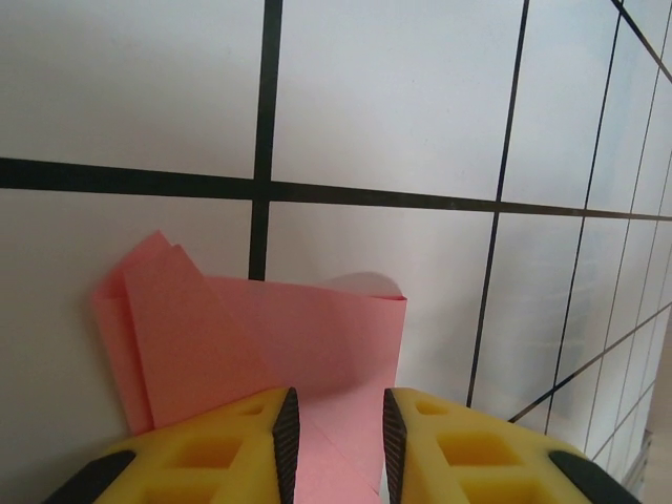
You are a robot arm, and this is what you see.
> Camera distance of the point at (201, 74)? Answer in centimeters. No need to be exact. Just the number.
7
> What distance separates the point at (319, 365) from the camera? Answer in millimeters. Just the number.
99
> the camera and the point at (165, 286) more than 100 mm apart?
no
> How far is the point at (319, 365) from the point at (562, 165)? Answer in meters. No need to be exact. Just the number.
0.15
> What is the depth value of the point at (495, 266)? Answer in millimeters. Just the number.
156
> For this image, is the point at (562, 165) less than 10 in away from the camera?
yes
